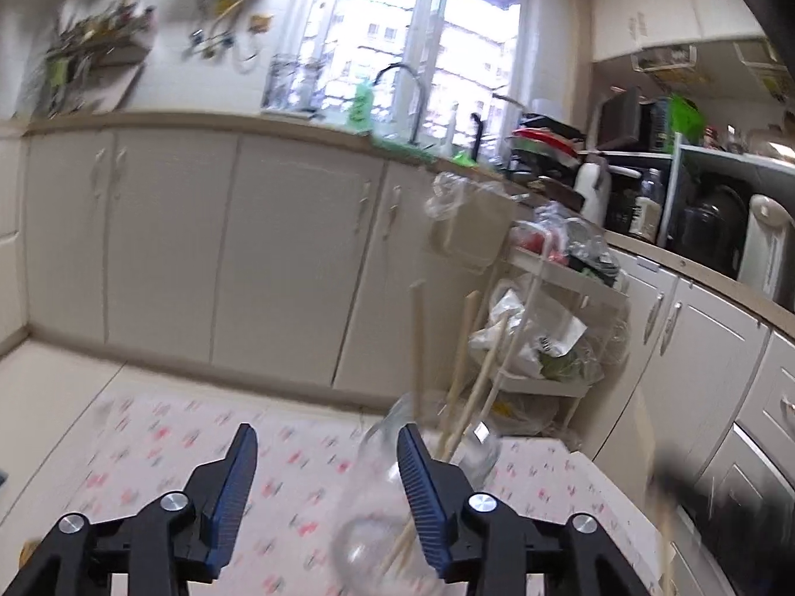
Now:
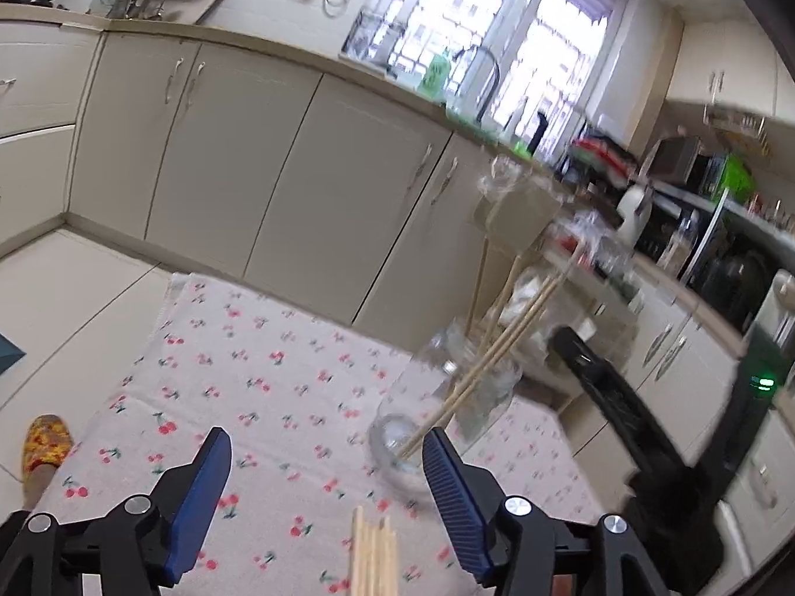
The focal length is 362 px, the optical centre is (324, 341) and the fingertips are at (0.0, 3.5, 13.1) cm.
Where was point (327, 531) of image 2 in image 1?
out of view
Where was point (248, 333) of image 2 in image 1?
[178, 454]
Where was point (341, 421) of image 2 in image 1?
[295, 539]
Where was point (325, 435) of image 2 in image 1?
[276, 562]
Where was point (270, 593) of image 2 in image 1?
out of view
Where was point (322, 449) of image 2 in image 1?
[274, 581]
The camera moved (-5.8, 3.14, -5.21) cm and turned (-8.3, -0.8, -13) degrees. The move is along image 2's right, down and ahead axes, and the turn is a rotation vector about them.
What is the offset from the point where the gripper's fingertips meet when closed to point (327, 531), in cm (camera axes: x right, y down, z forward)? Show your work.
In image 1: out of view, so can't triangulate
Estimated depth ≈ 20.8 cm
Right of the camera ≈ 0.2 cm
Down from the camera ≈ 12.1 cm
Offset = (right, down, depth) - fingertips = (0.2, 12.1, 20.8) - (0.0, 3.5, 13.1) = (0.2, 8.6, 7.7) cm
If I closed now, would that point be between the fingertips? no
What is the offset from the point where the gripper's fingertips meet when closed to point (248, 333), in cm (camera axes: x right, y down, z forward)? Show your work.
In image 1: (178, 454)
Lens distortion: too large to triangulate
Estimated depth ≈ 33.1 cm
Right of the camera = (x - centre x) * depth / focal length = (248 - 324) * 33.1 / 362 = -6.9 cm
Down from the camera = (y - centre y) * depth / focal length = (333 - 341) * 33.1 / 362 = -0.7 cm
Offset = (right, down, depth) - fingertips = (-6.9, -0.7, 33.1) - (0.0, 3.5, 13.1) = (-6.9, -4.2, 20.0) cm
If I closed now, would that point be between the fingertips? no
